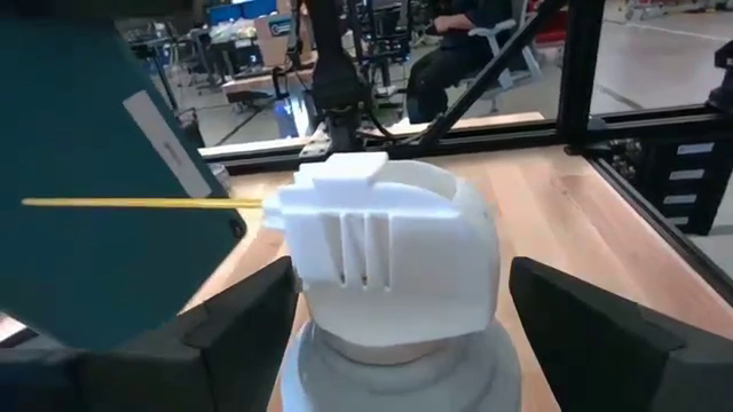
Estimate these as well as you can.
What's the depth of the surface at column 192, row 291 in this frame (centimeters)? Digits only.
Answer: 22.1
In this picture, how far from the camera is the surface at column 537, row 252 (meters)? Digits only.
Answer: 0.380
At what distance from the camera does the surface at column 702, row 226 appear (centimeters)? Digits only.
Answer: 62.5
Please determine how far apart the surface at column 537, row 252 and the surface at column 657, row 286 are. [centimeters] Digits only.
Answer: 10.2
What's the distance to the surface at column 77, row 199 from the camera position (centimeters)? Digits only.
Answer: 15.8
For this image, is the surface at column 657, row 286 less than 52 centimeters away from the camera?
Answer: Yes
